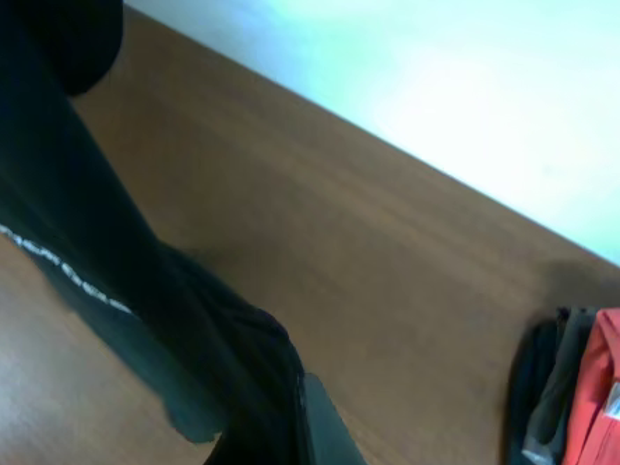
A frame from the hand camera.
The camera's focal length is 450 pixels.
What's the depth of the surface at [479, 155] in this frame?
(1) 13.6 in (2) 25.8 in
2
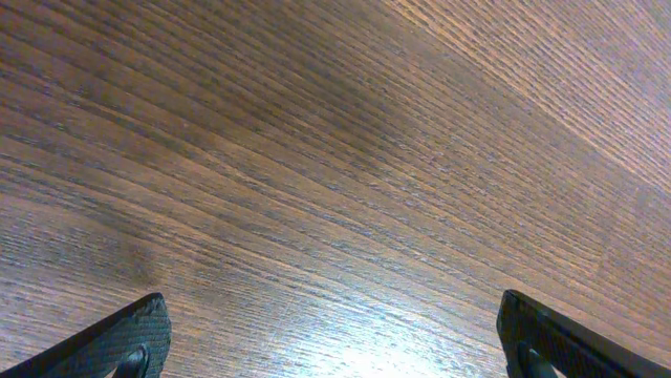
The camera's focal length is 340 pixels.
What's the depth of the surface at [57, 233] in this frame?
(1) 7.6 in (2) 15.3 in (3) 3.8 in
3
